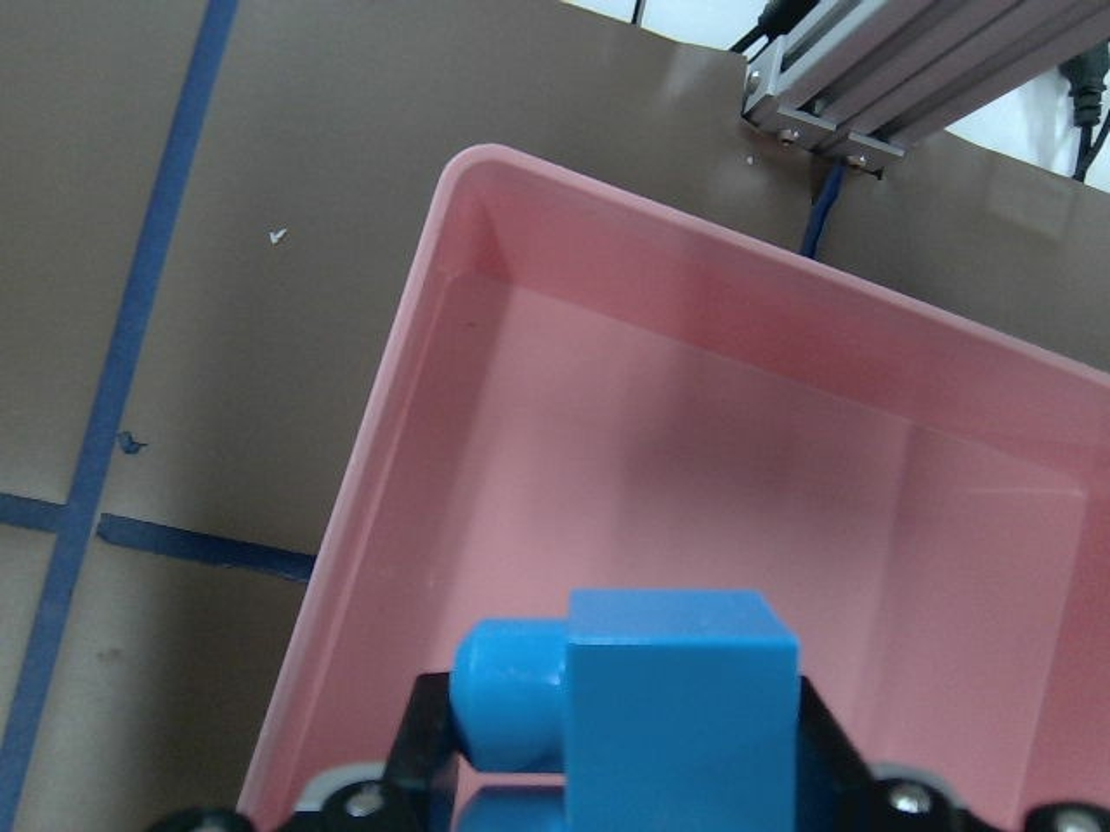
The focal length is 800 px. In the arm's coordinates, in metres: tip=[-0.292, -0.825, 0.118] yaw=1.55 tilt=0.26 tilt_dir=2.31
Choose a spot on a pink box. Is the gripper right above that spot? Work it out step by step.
Pink box: at (630, 394)
Going straight down, the gripper lands at: (621, 706)
Offset right in the picture ≈ 0.035 m
Offset up in the picture ≈ 0.075 m
Picture right, in the arm's axes = (cos(yaw), sin(yaw)) = (cos(1.55), sin(1.55)) = (0.021, 1.000)
Picture up, in the arm's axes = (-sin(yaw), cos(yaw)) = (-1.000, 0.021)
Move = offset right × picture right + offset up × picture up = 0.035 × (0.021, 1.000) + 0.075 × (-1.000, 0.021) = (-0.074, 0.037) m
New position = tip + move = (-0.292, -0.825) + (-0.074, 0.037) = (-0.366, -0.788) m
Distance to move = √((-0.074)² + 0.037²) = 0.083 m
Lined up (within 0.02 m)? 0.083 ≥ 0.02, so no
